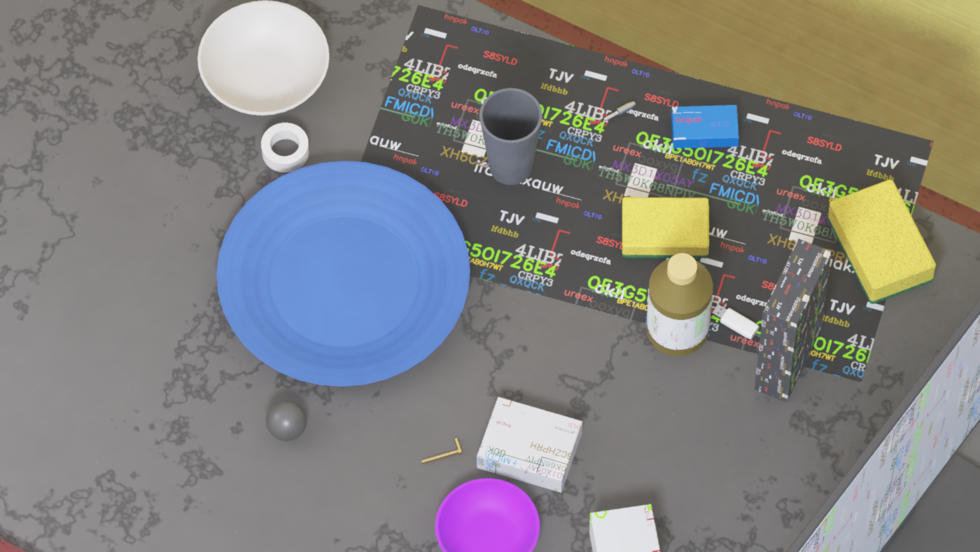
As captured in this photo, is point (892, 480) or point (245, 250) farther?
point (245, 250)

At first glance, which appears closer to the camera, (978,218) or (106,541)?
(106,541)

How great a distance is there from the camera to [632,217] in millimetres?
4685

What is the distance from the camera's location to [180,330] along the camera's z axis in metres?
4.658

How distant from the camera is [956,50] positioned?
5.140 metres

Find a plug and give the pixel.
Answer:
(621, 110)

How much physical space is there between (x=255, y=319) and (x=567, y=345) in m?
0.329

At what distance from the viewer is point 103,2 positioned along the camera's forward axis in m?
4.842

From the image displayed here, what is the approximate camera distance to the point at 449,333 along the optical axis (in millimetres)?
4627

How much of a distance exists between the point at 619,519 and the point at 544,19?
3.955 ft

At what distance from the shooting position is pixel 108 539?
14.925 feet

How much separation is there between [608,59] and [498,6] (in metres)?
0.779

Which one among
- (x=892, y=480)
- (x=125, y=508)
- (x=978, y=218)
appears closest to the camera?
(x=892, y=480)

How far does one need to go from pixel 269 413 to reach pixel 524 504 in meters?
0.281

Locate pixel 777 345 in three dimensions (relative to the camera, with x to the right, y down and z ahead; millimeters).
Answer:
(294, 71, 4511)

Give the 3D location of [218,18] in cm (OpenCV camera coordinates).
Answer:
(-29.4, -27.9, 478.7)

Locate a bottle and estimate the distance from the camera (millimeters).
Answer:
[679, 305], 4549 millimeters

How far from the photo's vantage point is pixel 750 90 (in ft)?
17.937

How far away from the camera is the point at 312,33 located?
4789 mm
